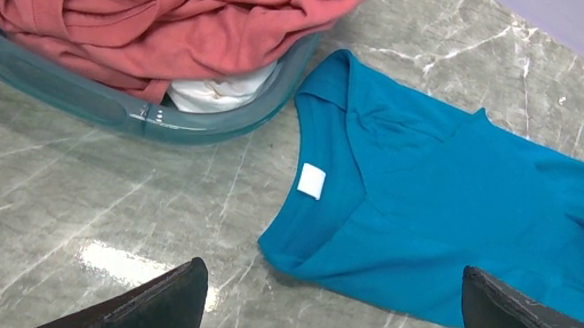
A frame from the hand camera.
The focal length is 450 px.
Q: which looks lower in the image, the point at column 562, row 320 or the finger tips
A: In the image, the point at column 562, row 320 appears lower than the finger tips.
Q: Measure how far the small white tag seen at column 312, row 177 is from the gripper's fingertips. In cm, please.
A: About 24.5 cm from the small white tag seen at column 312, row 177.
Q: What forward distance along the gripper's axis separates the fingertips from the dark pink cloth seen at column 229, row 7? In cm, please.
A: 25.7 cm forward.
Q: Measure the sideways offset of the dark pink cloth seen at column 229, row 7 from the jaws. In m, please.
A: Estimate: 0.090 m to the left.
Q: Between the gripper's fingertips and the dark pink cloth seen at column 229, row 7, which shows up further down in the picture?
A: The gripper's fingertips are further down in the picture.
